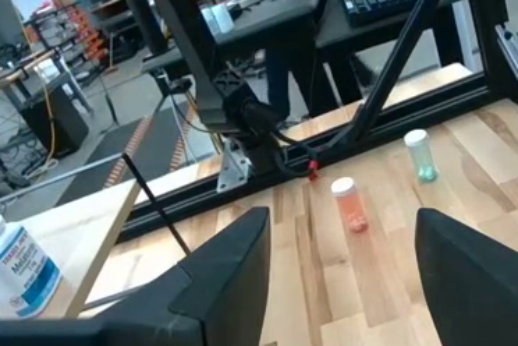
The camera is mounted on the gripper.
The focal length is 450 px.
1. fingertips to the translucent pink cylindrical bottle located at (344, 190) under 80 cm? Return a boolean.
true
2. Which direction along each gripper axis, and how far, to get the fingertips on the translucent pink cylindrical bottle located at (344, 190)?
right: 3.3 cm / down: 15.6 cm / forward: 35.1 cm
